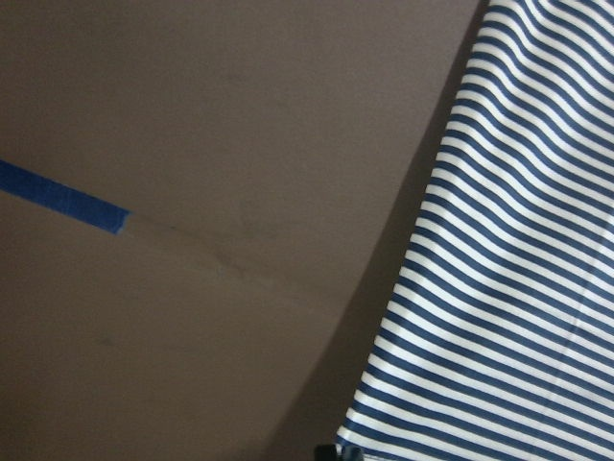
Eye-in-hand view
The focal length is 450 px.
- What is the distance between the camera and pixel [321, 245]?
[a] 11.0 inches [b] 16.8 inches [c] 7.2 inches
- c
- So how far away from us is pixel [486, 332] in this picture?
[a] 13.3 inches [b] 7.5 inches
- b
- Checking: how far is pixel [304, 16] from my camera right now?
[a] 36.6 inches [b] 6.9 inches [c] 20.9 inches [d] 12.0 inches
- b
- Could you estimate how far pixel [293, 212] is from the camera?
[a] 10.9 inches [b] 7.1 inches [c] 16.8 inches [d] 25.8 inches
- b
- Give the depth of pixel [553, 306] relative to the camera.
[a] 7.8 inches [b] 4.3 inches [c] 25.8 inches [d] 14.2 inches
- a
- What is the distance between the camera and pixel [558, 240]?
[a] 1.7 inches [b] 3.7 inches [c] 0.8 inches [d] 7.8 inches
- d
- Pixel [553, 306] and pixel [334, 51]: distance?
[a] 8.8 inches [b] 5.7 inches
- b
